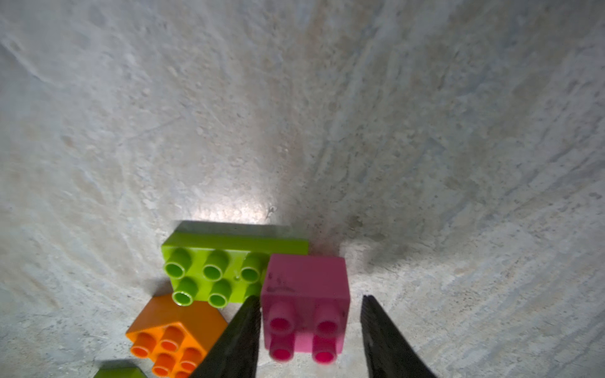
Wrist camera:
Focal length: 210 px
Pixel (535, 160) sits 81 mm from the camera.
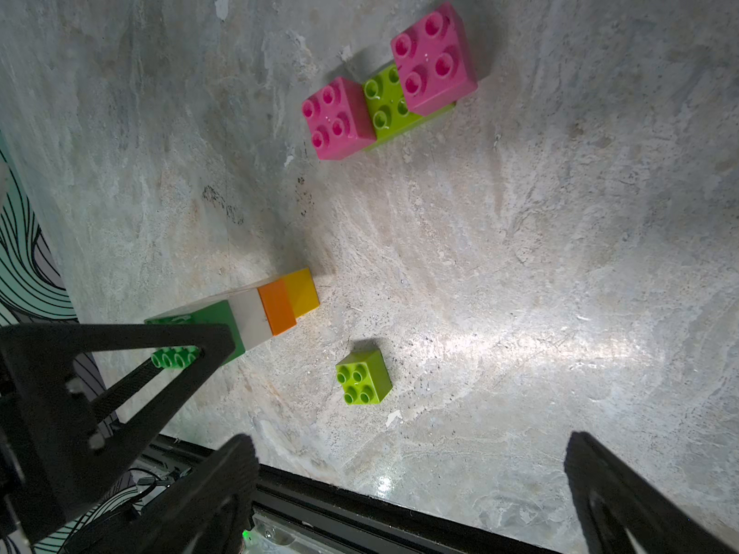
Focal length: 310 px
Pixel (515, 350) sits 182 mm from the camera.
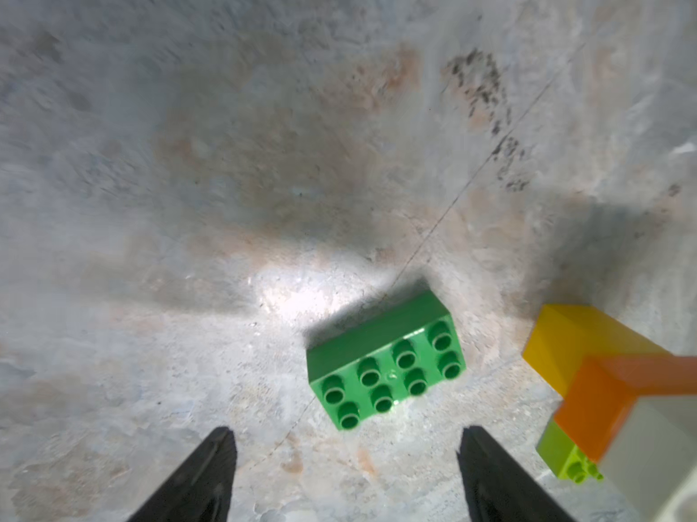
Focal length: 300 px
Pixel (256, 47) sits 94 mm from the camera.
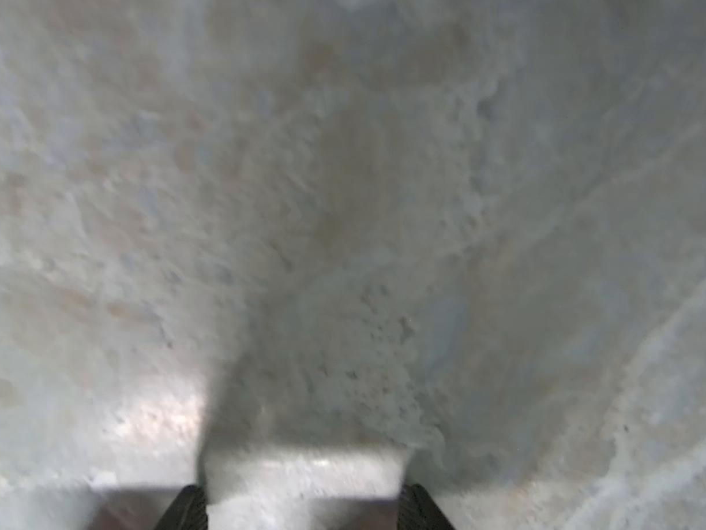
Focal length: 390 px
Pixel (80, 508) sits 90 mm from the camera.
